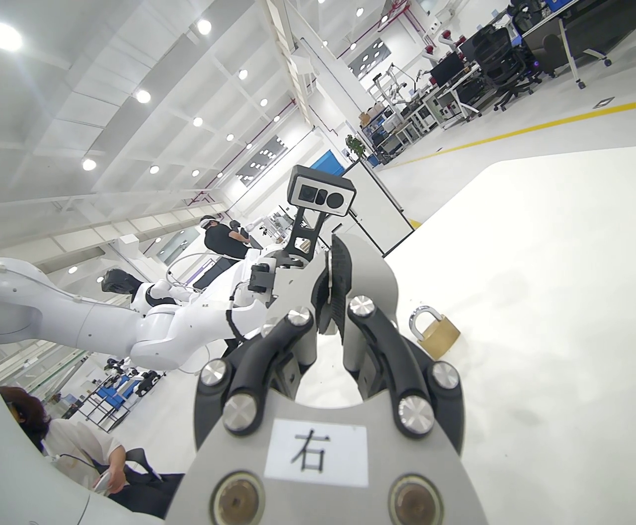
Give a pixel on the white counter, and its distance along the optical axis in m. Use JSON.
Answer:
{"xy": [546, 238], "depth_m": 0.272}

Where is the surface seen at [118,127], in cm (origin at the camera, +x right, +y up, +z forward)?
(-288.9, 173.6, 314.6)

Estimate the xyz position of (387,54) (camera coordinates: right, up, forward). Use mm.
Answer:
(1577, 4560, 5339)

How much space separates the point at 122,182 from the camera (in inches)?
158.11

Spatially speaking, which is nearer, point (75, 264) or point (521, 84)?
point (521, 84)

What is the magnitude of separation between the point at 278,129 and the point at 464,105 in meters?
3.90

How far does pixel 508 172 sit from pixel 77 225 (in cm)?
567.4

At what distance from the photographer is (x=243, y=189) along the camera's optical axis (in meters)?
5.87

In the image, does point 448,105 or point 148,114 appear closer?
point 148,114

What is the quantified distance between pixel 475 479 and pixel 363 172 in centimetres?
217.4

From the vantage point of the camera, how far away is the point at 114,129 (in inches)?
122.44

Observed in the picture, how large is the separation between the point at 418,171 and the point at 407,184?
0.36 m

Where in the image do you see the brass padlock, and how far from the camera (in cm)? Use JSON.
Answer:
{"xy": [437, 331], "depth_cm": 26.1}

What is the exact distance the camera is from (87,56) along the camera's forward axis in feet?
7.18

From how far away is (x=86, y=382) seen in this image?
376.4 centimetres

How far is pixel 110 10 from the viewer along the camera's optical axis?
2.01 m

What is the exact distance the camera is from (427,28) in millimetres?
4993

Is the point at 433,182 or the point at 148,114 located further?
the point at 148,114

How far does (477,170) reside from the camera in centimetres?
234.5
